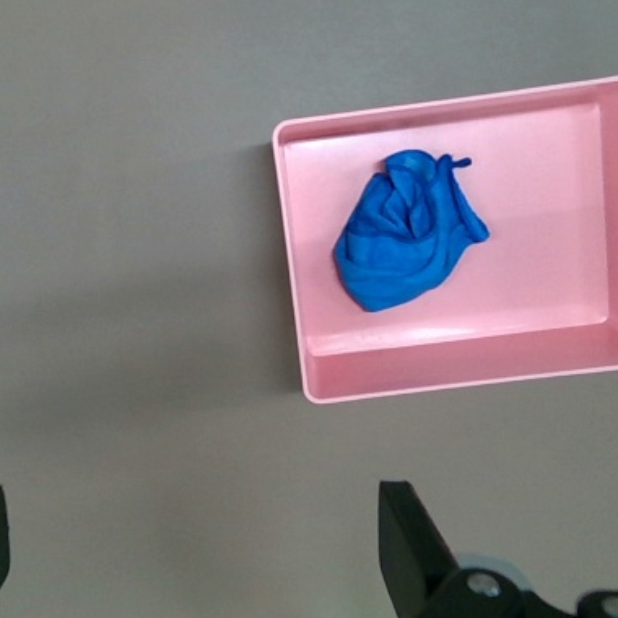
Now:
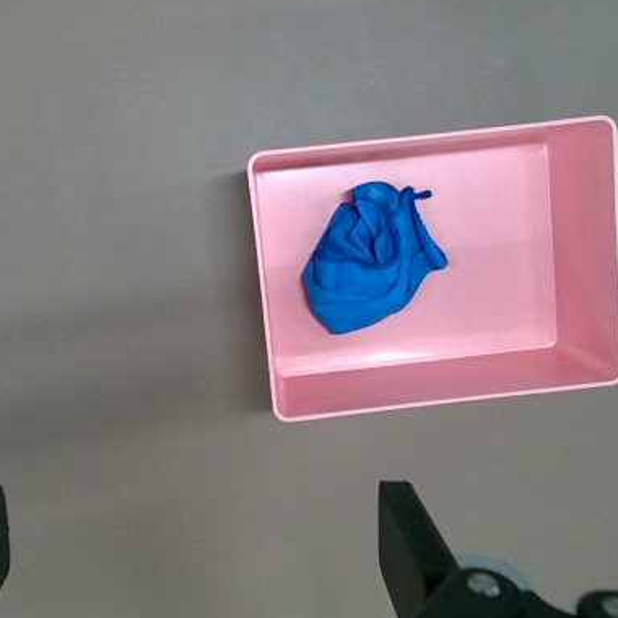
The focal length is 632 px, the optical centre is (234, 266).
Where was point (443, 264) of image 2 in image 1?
[484, 236]
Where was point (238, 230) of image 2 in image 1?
[265, 204]
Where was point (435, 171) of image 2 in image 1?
[474, 137]
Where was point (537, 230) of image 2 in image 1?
[587, 198]
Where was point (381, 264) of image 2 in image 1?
[417, 237]
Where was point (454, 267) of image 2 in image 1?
[496, 239]
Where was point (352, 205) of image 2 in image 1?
[385, 176]
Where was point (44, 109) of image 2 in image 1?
[62, 83]
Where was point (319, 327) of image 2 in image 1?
[352, 305]
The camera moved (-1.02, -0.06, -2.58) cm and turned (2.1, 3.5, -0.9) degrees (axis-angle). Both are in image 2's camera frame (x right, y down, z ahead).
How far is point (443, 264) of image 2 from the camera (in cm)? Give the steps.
Match in image 1: (484, 236)
Lens distortion: small
Without the rotation = (484, 236) rotated by (-2.1, -3.5, 0.9) degrees = (440, 263)
Shift in x = 440 - 443 = -3 px, too small to triangulate
Depth by eye ≈ 62.2 cm
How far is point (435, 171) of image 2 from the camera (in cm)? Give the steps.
Match in image 1: (474, 137)
Lens distortion: small
Without the rotation = (474, 137) rotated by (-2.1, -3.5, 0.9) degrees = (431, 167)
Shift in x = 431 - 435 = -4 px, too small to triangulate
Depth by eye ≈ 63.1 cm
